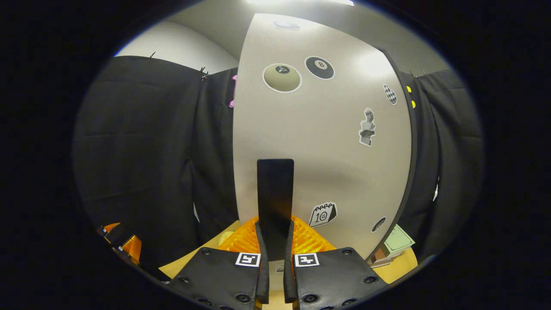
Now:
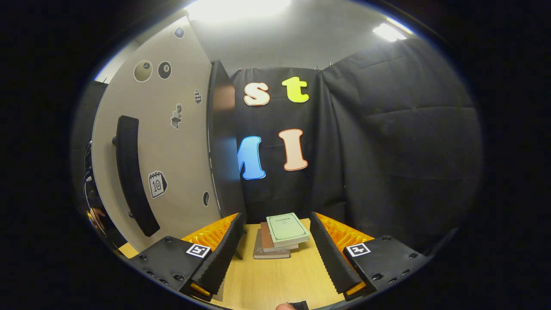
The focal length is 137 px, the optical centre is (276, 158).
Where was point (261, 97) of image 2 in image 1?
hidden
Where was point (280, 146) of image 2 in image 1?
hidden
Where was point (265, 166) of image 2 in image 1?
hidden
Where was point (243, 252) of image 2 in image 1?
hidden
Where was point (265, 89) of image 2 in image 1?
hidden
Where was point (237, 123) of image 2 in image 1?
hidden
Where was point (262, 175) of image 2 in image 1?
hidden
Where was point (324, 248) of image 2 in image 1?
on the gripper
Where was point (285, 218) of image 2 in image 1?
hidden
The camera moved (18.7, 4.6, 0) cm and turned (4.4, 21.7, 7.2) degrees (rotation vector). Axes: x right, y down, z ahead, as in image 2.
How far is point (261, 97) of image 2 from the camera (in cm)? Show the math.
In image 1: hidden, so can't triangulate
Depth ≈ 85.6 cm
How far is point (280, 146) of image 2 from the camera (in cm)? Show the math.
In image 1: hidden, so can't triangulate
Depth ≈ 86.5 cm
